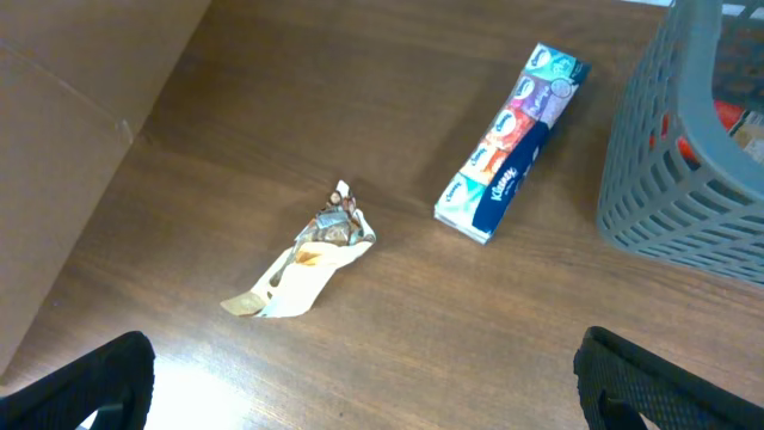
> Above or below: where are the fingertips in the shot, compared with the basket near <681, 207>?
The fingertips appear below the basket near <681, 207> in the shot.
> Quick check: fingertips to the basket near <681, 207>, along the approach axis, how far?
18.7 cm along the approach axis.
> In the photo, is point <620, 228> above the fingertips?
Yes.
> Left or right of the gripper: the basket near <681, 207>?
Right.
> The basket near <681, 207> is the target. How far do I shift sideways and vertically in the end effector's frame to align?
Move the gripper 22.0 cm to the right and 4.6 cm down.
